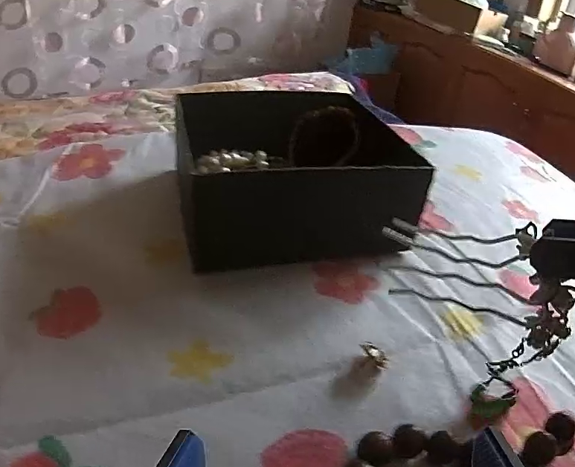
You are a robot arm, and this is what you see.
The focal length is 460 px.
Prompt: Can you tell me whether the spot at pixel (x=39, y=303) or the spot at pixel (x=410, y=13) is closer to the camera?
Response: spot at pixel (x=39, y=303)

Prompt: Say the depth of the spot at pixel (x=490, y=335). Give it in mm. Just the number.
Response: 215

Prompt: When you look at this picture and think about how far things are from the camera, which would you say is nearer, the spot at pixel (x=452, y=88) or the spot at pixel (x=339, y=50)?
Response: spot at pixel (x=452, y=88)

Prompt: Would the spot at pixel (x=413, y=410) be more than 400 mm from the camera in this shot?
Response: No.

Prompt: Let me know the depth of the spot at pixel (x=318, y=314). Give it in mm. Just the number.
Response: 215

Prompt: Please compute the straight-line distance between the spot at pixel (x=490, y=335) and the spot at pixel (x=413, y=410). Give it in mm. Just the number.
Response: 71

